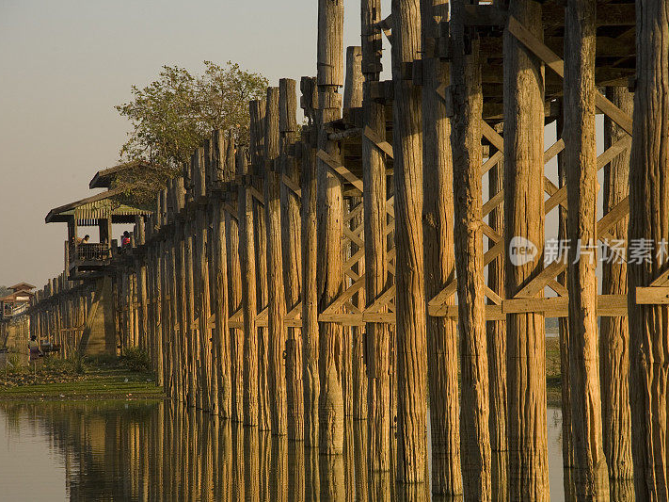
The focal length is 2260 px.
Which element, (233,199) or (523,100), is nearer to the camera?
(523,100)

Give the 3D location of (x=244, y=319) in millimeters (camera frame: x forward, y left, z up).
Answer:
(38005, 1521, -1156)

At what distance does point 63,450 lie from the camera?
115 feet

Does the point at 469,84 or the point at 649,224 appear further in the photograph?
the point at 469,84

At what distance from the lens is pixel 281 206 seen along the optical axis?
109ft

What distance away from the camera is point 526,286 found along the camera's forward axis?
58.0 ft

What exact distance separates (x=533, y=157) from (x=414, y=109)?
18.5ft

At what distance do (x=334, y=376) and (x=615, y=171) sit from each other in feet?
19.9

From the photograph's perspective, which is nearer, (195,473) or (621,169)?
(621,169)

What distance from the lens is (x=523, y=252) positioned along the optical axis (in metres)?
17.5

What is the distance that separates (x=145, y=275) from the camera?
73144 millimetres

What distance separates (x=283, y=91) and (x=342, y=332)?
478 centimetres

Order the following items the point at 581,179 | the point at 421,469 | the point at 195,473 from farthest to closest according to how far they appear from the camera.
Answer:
1. the point at 195,473
2. the point at 421,469
3. the point at 581,179

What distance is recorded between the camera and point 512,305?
17.6 m

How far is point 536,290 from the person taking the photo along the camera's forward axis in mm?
17683

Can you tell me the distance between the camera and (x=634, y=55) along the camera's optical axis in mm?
22397

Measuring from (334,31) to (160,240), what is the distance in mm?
32237

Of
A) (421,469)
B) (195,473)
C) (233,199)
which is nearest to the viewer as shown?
(421,469)

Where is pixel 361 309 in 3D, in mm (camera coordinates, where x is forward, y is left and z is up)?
(40030, -484, -1035)

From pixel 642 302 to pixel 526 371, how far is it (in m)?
4.82

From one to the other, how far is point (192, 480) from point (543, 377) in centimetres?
1114

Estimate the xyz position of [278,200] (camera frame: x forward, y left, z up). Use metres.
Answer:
(34.82, 0.87, 0.78)

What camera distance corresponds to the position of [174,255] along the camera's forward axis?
179ft
